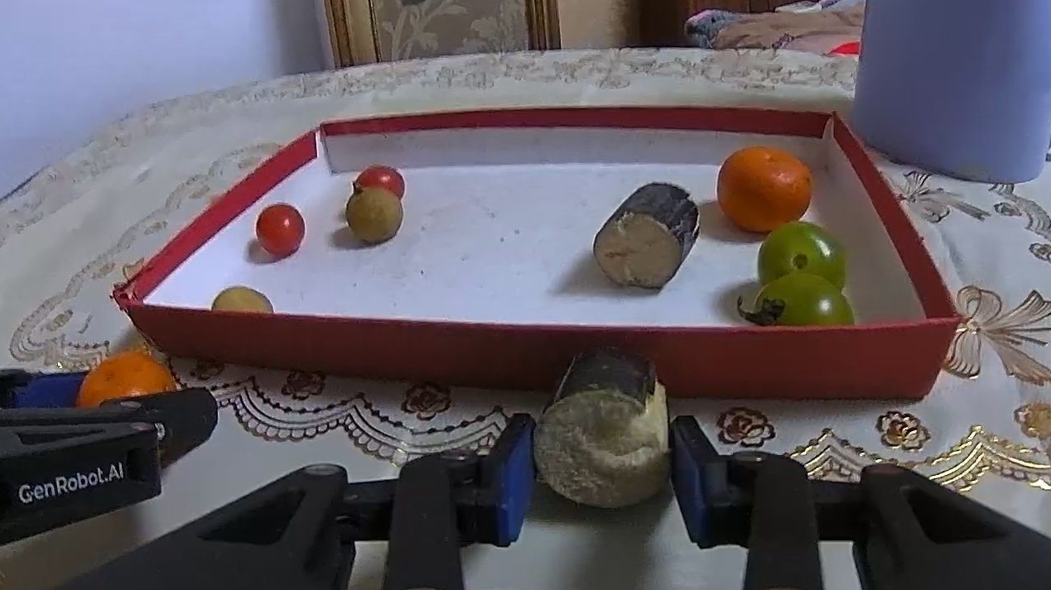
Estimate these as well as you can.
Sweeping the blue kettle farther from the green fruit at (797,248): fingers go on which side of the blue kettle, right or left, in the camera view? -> Left.
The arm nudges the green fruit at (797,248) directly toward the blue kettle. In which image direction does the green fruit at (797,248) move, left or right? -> Right.
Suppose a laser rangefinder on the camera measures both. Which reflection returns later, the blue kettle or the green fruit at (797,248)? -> The blue kettle.
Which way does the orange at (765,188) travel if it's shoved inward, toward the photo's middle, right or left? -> Left.
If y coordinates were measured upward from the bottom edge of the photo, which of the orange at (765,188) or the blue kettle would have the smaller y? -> The orange.
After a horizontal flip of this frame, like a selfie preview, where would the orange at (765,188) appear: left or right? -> Left.
